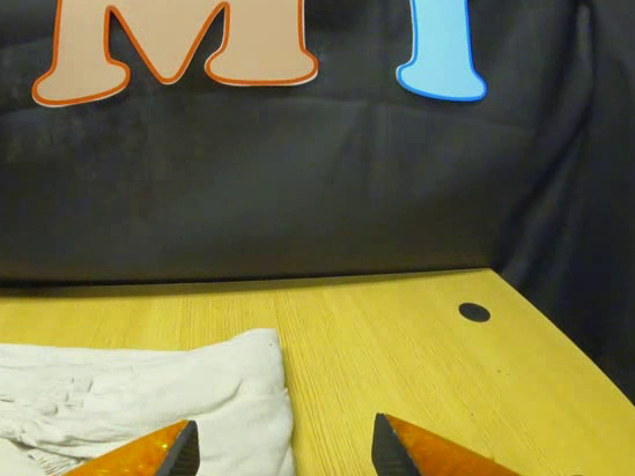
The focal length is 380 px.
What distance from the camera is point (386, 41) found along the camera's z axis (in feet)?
1.49

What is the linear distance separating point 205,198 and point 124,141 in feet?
0.46

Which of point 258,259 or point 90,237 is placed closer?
point 90,237

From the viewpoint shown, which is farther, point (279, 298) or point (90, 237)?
point (279, 298)

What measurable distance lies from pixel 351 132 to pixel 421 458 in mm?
463

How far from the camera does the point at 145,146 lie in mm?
416

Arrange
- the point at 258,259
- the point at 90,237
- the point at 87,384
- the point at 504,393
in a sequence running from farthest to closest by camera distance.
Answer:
the point at 258,259 > the point at 90,237 > the point at 504,393 > the point at 87,384

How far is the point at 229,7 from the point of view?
36.5 cm

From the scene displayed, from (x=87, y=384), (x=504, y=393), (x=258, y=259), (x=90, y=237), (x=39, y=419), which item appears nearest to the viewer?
(x=39, y=419)

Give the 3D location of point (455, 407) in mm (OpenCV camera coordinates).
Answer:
(163, 212, 362)

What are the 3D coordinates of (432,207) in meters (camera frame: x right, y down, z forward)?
(0.185, -0.058, 0.578)

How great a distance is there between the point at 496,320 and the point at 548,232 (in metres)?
0.33

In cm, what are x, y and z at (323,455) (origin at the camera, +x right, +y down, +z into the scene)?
(1.1, 23.1, 29.5)

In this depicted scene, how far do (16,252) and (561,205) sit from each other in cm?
101.8

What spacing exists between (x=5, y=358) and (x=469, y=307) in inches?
27.33

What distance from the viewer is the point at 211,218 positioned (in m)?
0.49

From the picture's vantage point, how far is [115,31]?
1.066 ft

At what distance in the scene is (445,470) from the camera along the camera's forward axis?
0.09 m

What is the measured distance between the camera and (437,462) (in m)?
0.10

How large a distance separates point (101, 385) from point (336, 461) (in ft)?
0.88

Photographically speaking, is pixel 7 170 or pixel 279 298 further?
pixel 279 298

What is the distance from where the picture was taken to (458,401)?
370 millimetres

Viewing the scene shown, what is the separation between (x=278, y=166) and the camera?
48.6 cm
